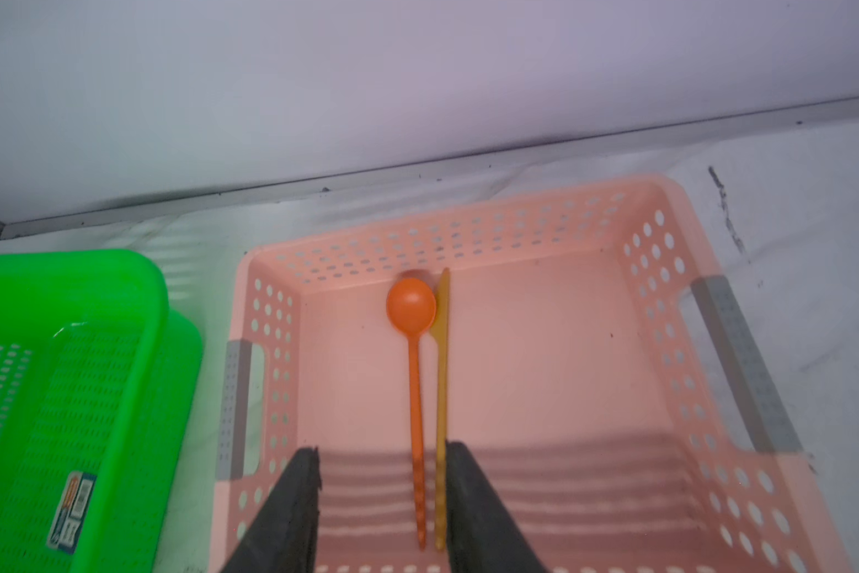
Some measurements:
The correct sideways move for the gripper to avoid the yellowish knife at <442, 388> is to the left.
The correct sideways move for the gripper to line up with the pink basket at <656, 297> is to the right.
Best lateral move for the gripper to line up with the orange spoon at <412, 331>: right.
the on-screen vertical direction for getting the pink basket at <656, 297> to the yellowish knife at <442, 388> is down
